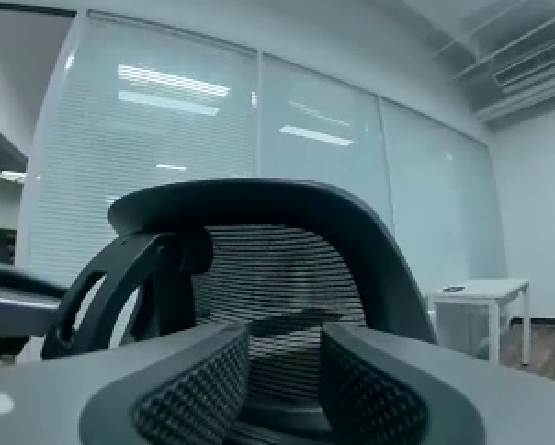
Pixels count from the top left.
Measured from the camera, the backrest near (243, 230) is 0.6 ft away.
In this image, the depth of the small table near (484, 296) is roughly 5.3 ft.
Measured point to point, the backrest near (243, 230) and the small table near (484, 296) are 6.9 ft apart.
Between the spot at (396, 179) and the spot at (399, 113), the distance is 2.1 ft.
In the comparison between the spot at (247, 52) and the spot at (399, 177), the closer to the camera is the spot at (247, 52).
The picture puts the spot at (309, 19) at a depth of 6.0 ft.
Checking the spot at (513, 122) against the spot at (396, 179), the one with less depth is the spot at (396, 179).
